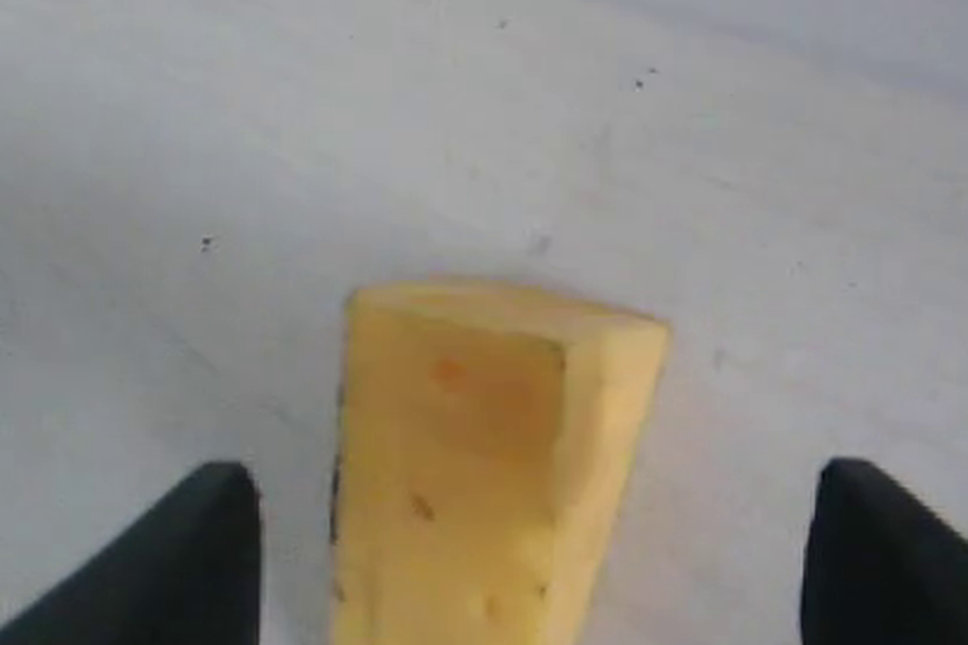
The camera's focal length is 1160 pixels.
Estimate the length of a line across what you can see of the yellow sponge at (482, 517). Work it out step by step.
Physical size ≈ 4.1 cm
Edge pixels: (336, 473), (604, 555)
Size in pixels = sqrt((604 - 336)^2 + (555 - 473)^2) = 280 px
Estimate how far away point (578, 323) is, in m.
0.16
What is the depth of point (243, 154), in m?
0.23
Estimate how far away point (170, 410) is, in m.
0.21
